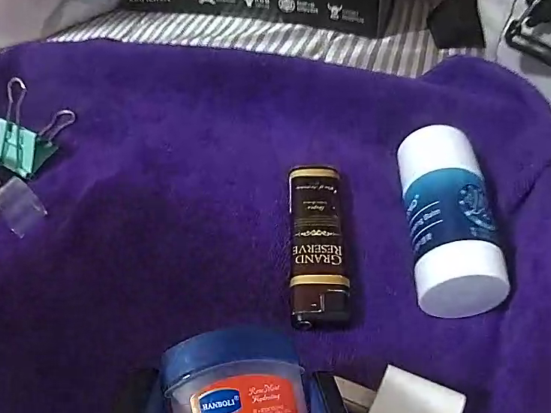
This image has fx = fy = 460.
[request] To tow the lip-balm jar over to the white tube, which way should the robot drag it, left or right? Answer in JSON.
[reply] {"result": "right"}
[request] Suppose the photo fades out column by column, beginning on the left. Is the white tube gone before the middle of the picture? Answer in JSON.
[reply] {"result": "no"}
[request] A robot ignoring depth compares the image sizes of the lip-balm jar and the white tube. Would it underestimate or overestimate the true size of the lip-balm jar relative to the white tube? Answer in JSON.
[reply] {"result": "overestimate"}
[request] If the brown lighter and the lip-balm jar swapped places, would the brown lighter end up farther from the camera than it is now? Answer in JSON.
[reply] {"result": "no"}
